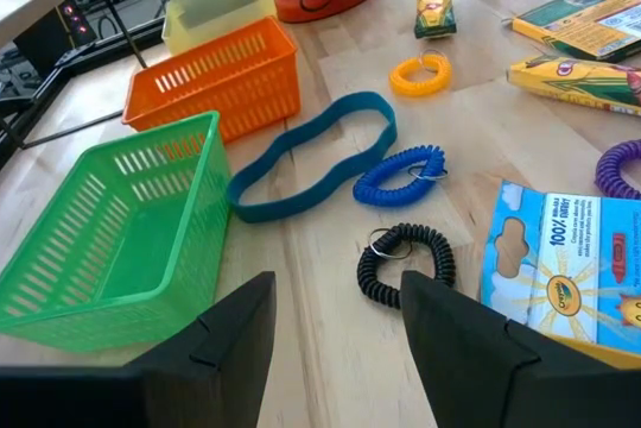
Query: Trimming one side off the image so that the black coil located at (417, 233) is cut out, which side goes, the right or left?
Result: Right
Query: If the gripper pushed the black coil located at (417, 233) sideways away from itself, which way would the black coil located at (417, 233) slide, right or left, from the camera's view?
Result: Right
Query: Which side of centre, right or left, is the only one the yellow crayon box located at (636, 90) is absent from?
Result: Left
